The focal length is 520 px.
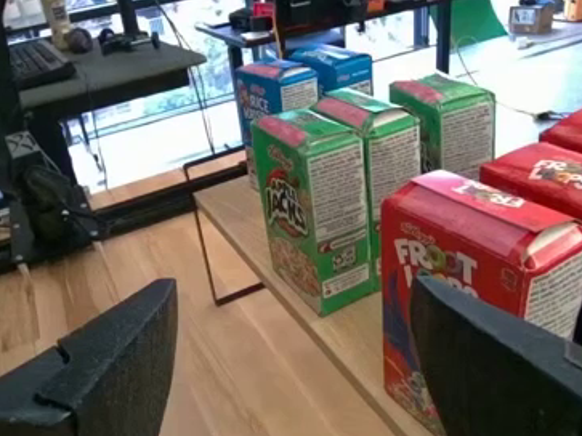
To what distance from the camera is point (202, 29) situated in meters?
2.66

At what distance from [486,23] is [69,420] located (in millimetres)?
4250

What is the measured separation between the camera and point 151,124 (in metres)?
3.69

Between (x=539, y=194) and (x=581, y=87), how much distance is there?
358.6 cm

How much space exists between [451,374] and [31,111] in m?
1.06

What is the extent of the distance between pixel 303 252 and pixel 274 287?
62 millimetres

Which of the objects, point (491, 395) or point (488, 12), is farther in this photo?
point (488, 12)

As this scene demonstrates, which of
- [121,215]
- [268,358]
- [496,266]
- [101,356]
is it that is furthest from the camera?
[121,215]

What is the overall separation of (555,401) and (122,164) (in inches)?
128.43

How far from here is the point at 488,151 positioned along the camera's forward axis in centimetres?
35.6

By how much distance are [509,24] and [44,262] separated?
440.6 centimetres

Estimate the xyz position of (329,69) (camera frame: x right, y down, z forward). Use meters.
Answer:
(0.032, -0.128, 0.451)

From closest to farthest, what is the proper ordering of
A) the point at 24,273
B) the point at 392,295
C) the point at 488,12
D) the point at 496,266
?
1. the point at 496,266
2. the point at 392,295
3. the point at 24,273
4. the point at 488,12

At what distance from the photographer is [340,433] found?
446 millimetres

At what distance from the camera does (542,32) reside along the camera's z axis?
172.21 inches

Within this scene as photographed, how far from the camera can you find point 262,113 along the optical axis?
46.8cm

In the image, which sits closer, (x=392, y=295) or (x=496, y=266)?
(x=496, y=266)

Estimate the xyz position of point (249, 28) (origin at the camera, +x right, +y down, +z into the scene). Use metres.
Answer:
(-0.200, -0.896, 2.429)

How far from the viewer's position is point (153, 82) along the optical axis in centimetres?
111.5

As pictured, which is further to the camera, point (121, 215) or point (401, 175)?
point (121, 215)

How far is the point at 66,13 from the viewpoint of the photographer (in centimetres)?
135.5

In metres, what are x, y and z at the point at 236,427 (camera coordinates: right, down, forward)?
(-0.049, 0.185, 0.461)

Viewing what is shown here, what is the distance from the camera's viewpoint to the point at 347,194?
32.0 cm
